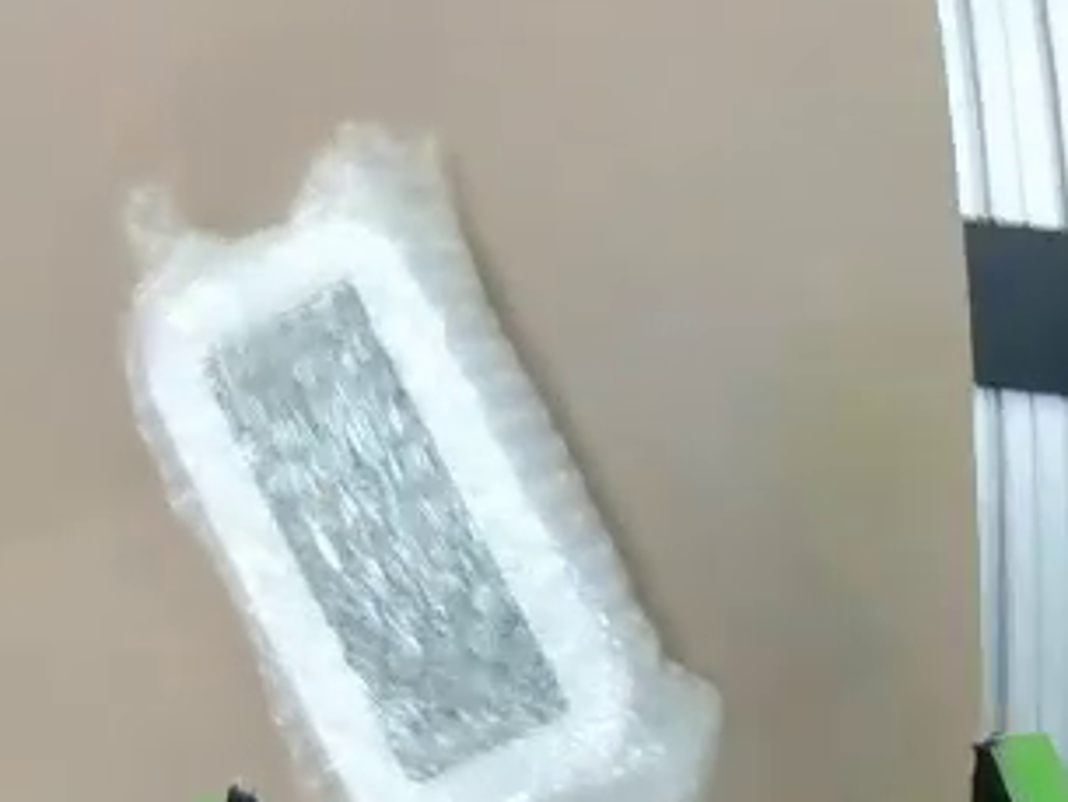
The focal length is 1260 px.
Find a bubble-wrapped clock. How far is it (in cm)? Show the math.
Pixel: (404, 513)
Edges: (249, 622), (569, 455)
Size in the image = sqrt((569 - 249)**2 + (622 - 455)**2) = 361 px
True size ~ 8.1 cm
Depth = focal length * true size / size in the image = 1260 * 8.1 / 361 = 28.3 cm
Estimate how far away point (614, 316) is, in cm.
31.8
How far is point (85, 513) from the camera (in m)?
0.334
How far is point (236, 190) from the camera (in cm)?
32.5
